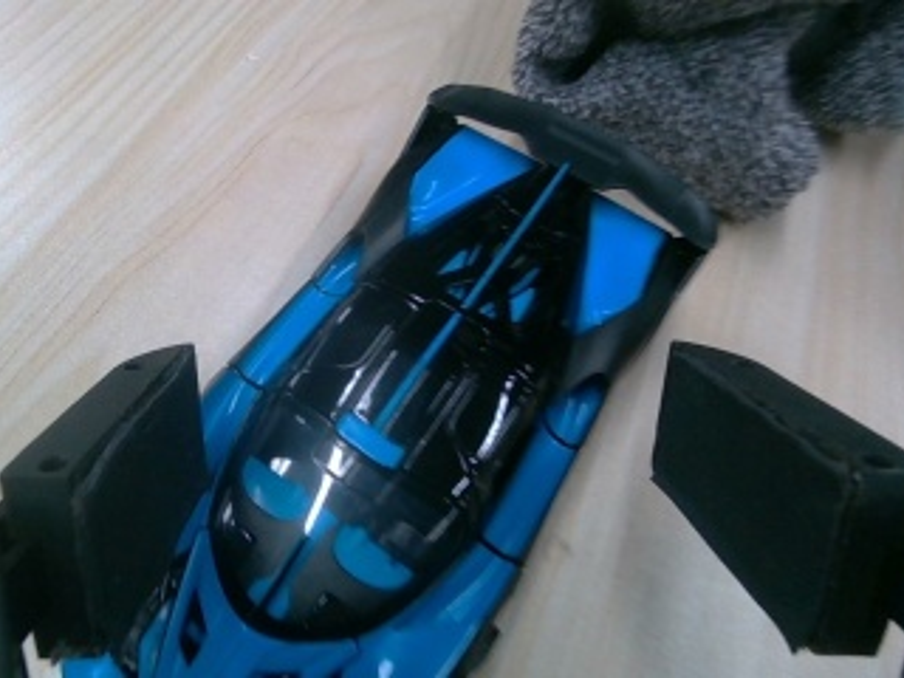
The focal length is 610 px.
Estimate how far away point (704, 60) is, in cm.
15.3
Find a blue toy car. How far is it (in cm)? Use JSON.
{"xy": [402, 408], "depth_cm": 10.2}
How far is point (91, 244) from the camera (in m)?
0.152
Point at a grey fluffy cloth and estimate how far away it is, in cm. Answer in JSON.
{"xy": [716, 80], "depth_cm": 15.2}
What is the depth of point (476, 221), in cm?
12.4
